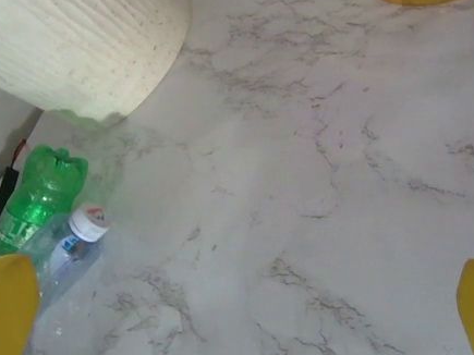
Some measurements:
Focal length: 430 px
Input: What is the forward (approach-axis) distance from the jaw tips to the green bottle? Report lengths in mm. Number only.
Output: 282
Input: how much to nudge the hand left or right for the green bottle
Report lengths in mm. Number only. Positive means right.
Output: -192
